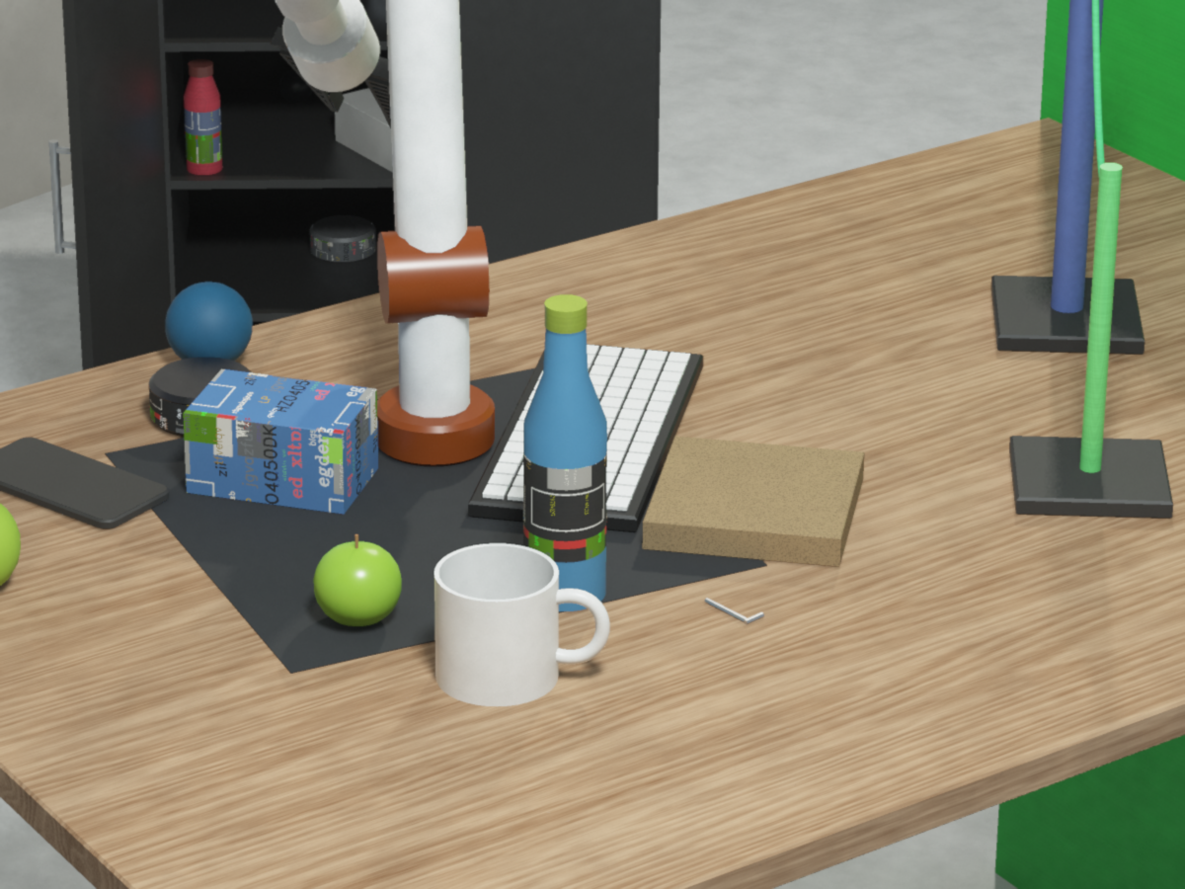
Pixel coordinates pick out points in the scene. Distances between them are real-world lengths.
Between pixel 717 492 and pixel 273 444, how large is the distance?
33.8cm

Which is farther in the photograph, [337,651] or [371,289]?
[371,289]

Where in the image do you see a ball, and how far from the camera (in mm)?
(208, 322), 3197 mm

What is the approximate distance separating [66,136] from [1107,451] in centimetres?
298.6

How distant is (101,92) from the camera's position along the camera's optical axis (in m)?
4.580

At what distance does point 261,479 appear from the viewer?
3.012 m

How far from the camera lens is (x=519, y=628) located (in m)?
2.725

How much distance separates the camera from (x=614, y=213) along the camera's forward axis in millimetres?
4891

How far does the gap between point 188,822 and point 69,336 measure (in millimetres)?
2796

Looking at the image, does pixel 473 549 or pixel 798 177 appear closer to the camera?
pixel 473 549

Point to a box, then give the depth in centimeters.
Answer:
[754, 501], 297.7 centimeters

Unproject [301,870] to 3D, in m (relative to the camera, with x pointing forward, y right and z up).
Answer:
(2.555, -0.188, -0.275)

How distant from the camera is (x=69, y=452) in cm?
308.0

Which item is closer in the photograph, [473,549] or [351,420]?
[473,549]

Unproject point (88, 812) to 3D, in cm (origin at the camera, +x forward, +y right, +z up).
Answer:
(261.8, -33.3, -24.3)

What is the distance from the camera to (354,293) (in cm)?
500.4

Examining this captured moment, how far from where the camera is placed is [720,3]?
654.7cm

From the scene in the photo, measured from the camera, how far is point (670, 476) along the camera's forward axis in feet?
9.887

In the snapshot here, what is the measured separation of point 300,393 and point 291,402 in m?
0.017
